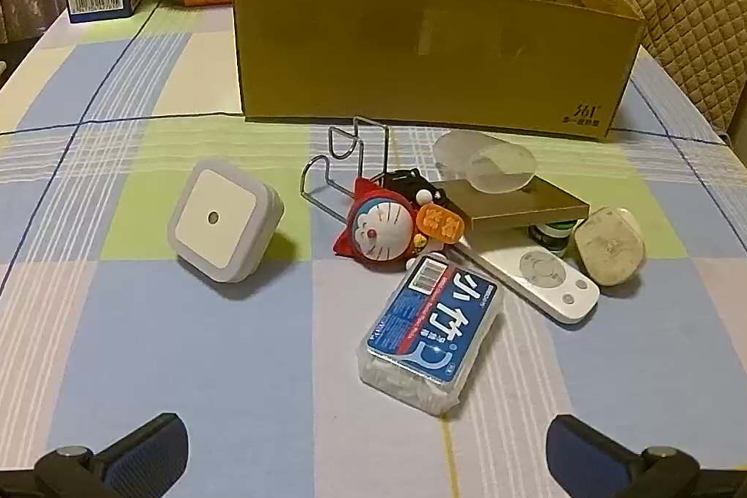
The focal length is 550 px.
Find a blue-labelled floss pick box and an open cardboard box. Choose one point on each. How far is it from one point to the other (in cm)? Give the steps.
Blue-labelled floss pick box: pixel (434, 330), depth ≈ 28.3 cm
Open cardboard box: pixel (432, 55), depth ≈ 40.2 cm
Gap in the image plane ≈ 20.5 cm
Depth gap = 40.2 - 28.3 = 11.9 cm
Straight-line distance = √(gap in the image plane² + depth gap²) = √(20.5² + 11.9²) = 23.7 cm
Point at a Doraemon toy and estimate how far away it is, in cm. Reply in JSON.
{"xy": [384, 231], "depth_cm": 32.3}
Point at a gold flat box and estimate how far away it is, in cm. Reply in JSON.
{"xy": [516, 206], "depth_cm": 34.4}
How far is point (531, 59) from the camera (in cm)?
40.3
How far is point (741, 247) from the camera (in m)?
0.392
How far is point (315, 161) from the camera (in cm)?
41.9
